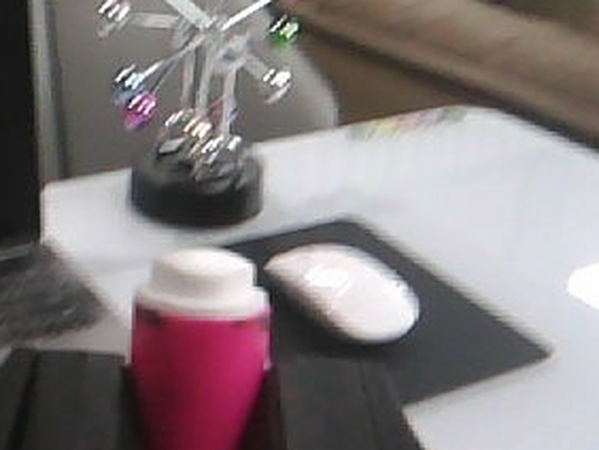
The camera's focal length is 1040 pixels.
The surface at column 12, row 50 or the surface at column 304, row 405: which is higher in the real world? The surface at column 304, row 405 is higher.
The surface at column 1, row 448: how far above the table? Its height is 279 millimeters.
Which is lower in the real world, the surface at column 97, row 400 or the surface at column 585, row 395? It's the surface at column 585, row 395.
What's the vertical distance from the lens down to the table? The camera is at 340 millimeters.
